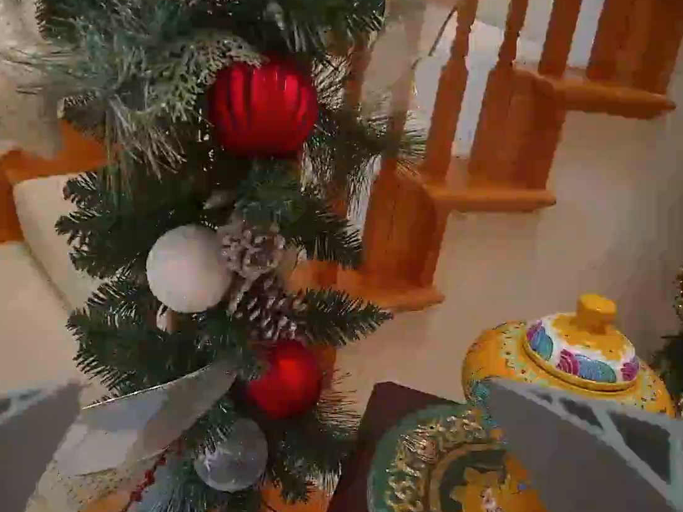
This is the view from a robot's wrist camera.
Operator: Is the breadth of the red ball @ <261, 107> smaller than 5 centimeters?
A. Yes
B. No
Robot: B
